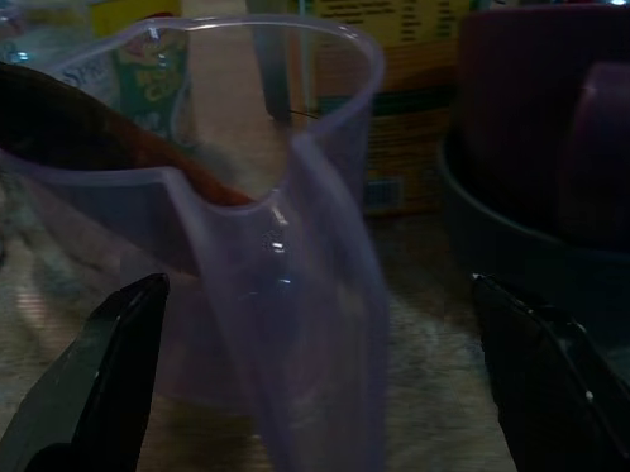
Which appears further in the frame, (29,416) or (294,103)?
(294,103)

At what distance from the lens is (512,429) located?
0.089 metres

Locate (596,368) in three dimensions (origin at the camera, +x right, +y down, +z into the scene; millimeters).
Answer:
(39, 19, 74)

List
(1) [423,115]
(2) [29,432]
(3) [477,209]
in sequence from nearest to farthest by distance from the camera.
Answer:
(2) [29,432] < (3) [477,209] < (1) [423,115]

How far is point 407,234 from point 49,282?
0.175m

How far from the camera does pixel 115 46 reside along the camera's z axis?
0.188 metres

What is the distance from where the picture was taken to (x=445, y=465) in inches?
6.34

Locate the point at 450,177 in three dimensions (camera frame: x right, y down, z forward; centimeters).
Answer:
(4.4, -1.9, 16.9)

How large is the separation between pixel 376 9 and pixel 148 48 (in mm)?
91

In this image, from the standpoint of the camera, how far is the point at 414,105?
0.748 ft

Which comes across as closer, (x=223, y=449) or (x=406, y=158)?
(x=223, y=449)

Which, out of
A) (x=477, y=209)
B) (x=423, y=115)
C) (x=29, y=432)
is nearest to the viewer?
(x=29, y=432)

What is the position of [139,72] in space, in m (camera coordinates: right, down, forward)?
(-0.069, -0.065, 0.198)

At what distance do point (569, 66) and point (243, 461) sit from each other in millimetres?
149

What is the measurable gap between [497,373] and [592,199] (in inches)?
2.17

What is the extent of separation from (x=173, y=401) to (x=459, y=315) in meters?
0.116

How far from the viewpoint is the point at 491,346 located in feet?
0.328

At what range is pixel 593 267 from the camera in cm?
14.4

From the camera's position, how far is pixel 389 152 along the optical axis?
243 millimetres

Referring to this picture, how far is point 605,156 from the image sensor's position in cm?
11.7

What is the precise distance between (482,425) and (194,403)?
0.099 m

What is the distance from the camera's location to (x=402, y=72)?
8.62 inches

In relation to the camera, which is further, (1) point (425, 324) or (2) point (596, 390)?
(1) point (425, 324)
